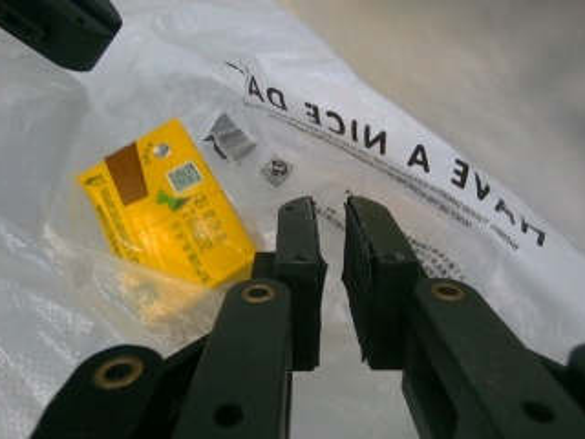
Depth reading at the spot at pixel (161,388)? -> 5.6 centimeters
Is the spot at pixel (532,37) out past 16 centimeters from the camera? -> yes
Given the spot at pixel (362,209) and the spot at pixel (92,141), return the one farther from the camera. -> the spot at pixel (92,141)
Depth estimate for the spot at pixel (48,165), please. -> 28.2 centimeters
